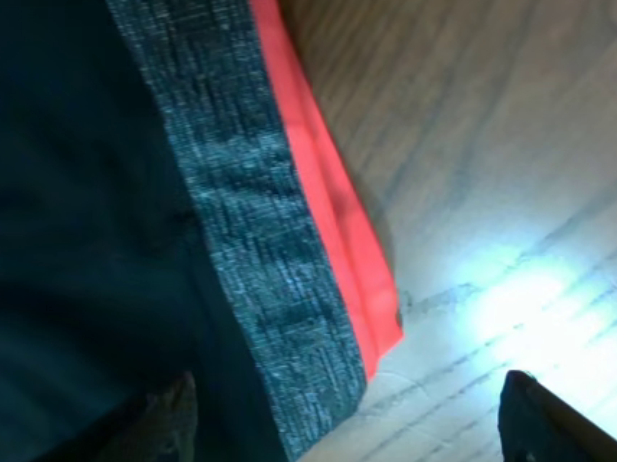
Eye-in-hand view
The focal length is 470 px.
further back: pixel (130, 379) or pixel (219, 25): Pixel (130, 379).
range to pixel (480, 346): 197 mm.
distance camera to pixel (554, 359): 194 mm.
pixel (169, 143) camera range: 184 mm.
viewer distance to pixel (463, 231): 181 mm.
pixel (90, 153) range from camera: 190 mm.
